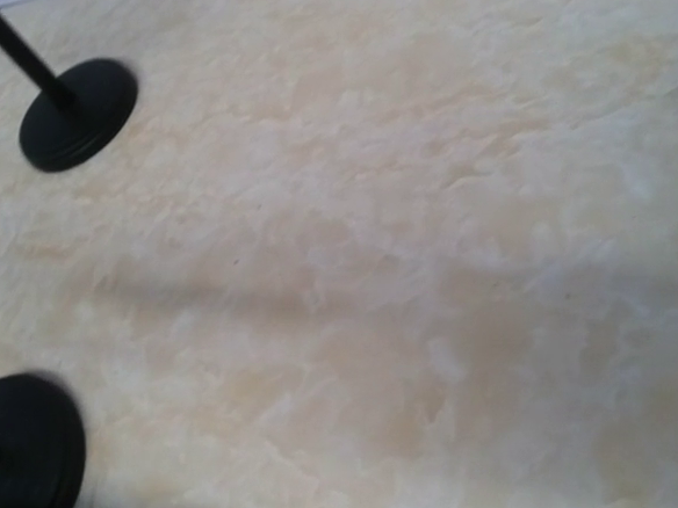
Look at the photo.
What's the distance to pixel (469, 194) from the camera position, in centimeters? 31.7
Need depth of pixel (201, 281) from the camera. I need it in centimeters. 34.2
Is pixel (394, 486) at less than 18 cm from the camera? No.
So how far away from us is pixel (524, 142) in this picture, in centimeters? 32.3
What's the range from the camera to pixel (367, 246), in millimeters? 320
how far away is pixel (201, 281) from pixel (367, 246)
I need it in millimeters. 101
